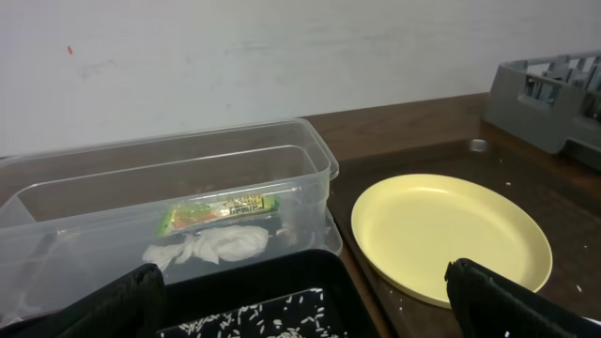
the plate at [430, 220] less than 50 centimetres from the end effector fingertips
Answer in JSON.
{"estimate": true}
